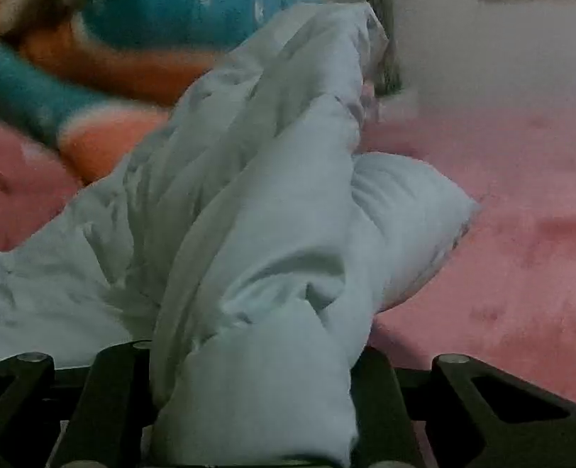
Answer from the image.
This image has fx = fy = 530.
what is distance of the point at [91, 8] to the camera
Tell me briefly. 61.1 cm from the camera.
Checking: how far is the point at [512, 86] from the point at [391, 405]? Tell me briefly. roughly 235.9 cm
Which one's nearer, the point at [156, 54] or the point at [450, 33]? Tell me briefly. The point at [156, 54] sits closer.
